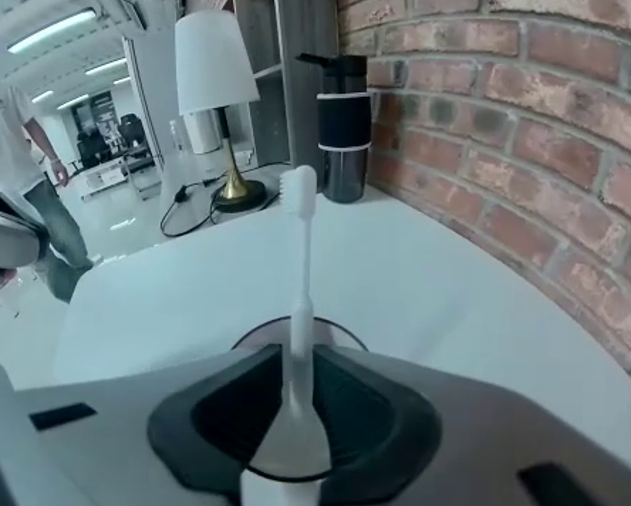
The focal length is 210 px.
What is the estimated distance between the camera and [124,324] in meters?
0.205

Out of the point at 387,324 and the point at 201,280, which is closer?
the point at 387,324

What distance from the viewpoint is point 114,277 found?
10.29 inches

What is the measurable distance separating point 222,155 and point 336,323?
841 millimetres

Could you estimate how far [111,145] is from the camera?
9.037ft

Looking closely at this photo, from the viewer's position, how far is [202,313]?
0.226 metres

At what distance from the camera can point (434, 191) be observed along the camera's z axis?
1.095 ft

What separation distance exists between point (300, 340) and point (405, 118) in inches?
14.95

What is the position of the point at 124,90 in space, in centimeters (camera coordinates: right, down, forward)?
(-397.0, -347.0, 283.7)

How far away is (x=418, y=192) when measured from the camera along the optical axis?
0.362m

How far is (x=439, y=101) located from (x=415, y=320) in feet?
0.994

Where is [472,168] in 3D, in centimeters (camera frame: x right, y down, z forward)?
(22.5, -11.7, 26.3)

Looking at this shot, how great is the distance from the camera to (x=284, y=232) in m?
0.339

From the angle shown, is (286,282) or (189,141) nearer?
(286,282)

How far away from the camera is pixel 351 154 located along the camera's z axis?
1.099 feet

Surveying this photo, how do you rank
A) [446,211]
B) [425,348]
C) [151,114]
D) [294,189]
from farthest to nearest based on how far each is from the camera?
[151,114]
[446,211]
[425,348]
[294,189]

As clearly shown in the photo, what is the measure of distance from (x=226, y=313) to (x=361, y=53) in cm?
49.5
